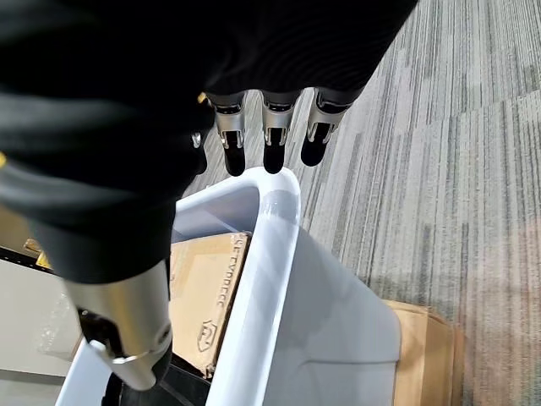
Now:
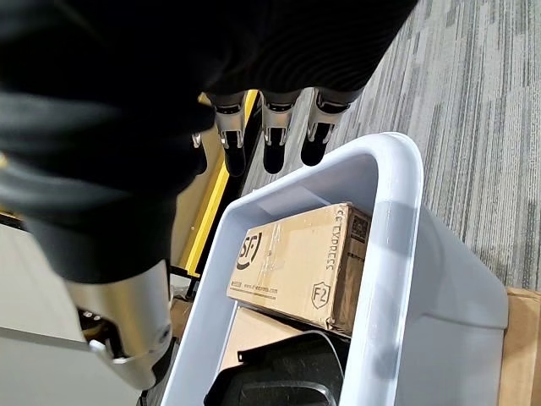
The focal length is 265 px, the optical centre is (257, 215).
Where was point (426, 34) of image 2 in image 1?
hidden
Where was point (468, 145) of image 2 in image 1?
[380, 171]
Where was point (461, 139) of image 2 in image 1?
[374, 165]
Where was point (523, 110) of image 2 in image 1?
[425, 145]
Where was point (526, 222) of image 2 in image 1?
[422, 243]
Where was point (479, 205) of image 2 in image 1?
[386, 225]
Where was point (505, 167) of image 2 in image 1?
[408, 193]
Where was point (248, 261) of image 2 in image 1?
hidden
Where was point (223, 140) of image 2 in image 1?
on the gripper
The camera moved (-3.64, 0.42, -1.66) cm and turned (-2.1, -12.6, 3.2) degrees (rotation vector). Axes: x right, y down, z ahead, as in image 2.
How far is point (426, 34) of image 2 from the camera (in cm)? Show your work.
Match in image 1: hidden, so can't triangulate
Depth by eye ≈ 88.8 cm
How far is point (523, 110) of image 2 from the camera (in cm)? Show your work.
Match in image 1: (425, 145)
Lens distortion: small
Corrected for the turn = (425, 145) rotated by (2.1, 12.6, -3.2) degrees = (519, 107)
Shift in x = 519 - 523 = -4 px, too small to triangulate
Depth by eye ≈ 58.5 cm
